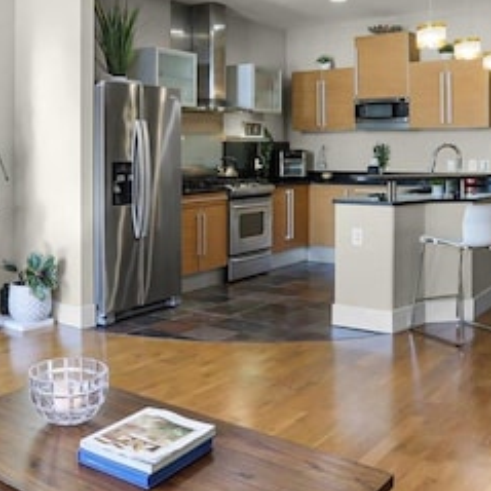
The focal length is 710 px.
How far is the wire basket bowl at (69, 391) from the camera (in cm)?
198.5
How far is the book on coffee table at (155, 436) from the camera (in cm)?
178.0
